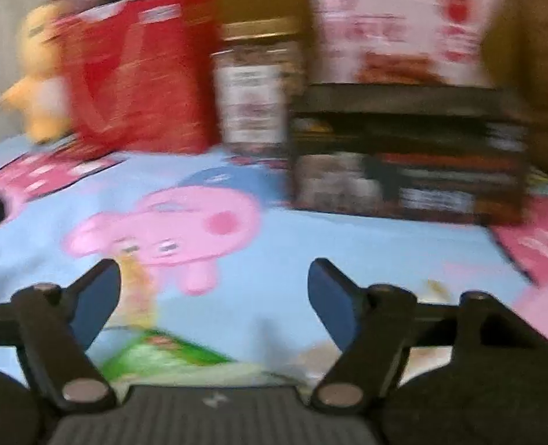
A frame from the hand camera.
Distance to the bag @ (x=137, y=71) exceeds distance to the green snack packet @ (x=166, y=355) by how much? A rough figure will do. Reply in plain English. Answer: Close to 266 mm.
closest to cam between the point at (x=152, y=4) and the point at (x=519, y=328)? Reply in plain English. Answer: That's the point at (x=519, y=328).
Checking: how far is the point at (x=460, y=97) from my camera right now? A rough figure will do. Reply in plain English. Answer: I'd say 367 mm.
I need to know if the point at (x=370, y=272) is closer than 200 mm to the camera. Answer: No.
